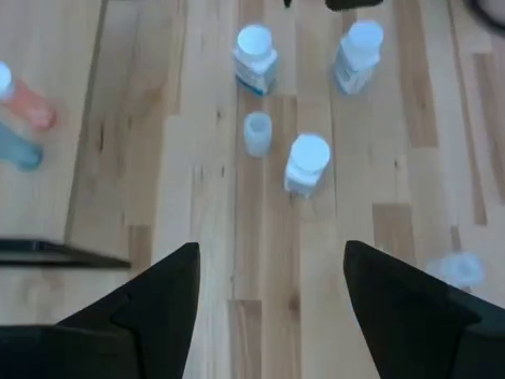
Going sideways, which direction moves the gripper away from the small white-capped bottle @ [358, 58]: right or left? left
If the gripper moves 0.48 meters forward, will its fingertips undershoot the small white-capped bottle? (Y/N) N
